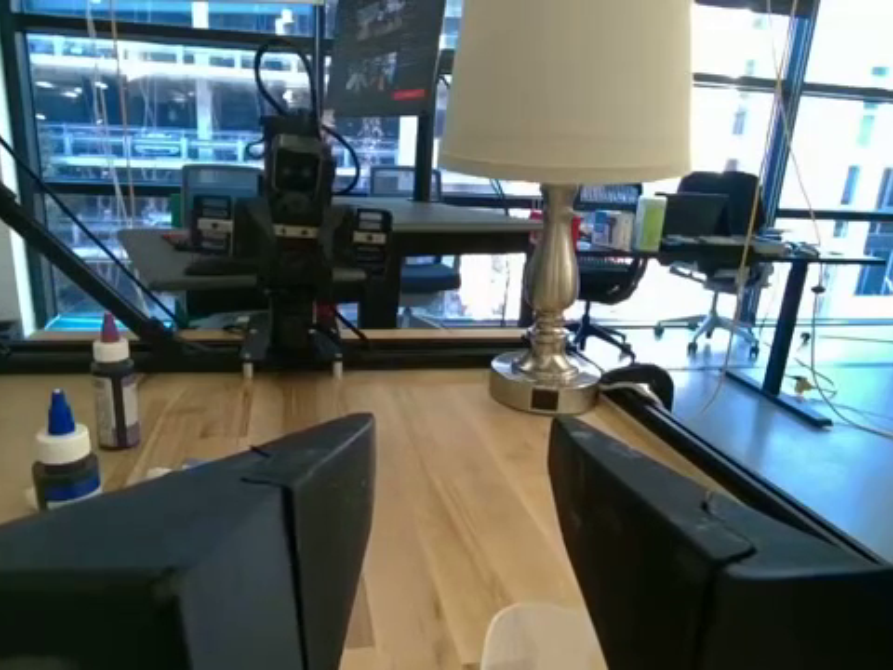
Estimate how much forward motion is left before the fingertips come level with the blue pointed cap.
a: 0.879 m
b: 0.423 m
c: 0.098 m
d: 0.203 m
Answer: d
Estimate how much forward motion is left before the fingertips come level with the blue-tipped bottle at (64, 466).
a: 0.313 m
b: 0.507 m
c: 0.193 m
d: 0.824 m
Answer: c
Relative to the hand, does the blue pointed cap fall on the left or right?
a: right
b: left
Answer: b
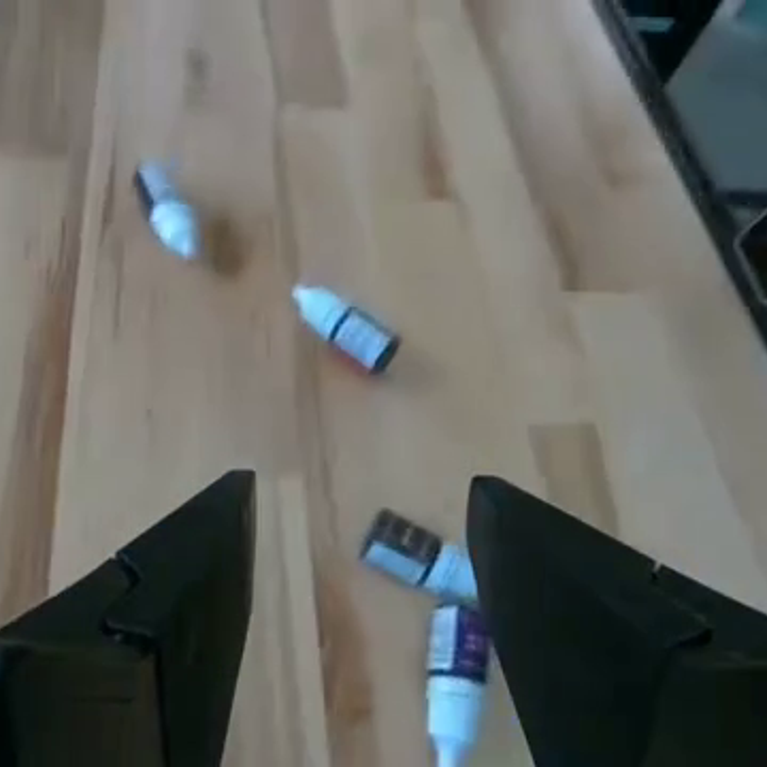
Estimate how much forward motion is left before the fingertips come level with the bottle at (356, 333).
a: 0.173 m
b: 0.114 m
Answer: a
